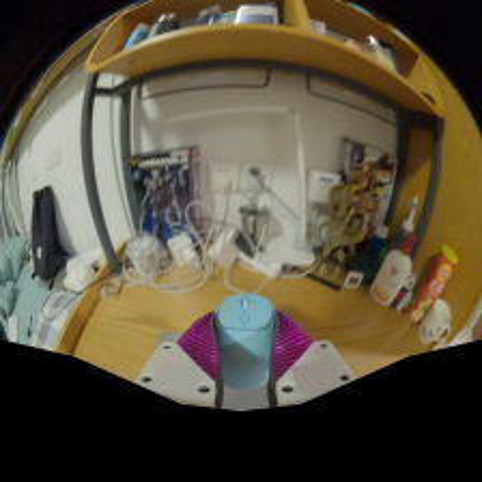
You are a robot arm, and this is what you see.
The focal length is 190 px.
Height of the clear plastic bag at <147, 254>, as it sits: 3 in
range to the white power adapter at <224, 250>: 19 in
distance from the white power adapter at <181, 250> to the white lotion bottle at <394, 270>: 22 in
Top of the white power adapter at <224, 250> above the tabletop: 4 in
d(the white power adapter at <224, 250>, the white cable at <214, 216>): 6 in
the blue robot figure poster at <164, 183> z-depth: 18 in
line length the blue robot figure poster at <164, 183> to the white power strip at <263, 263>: 13 in
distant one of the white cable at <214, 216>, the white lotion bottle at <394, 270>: the white cable
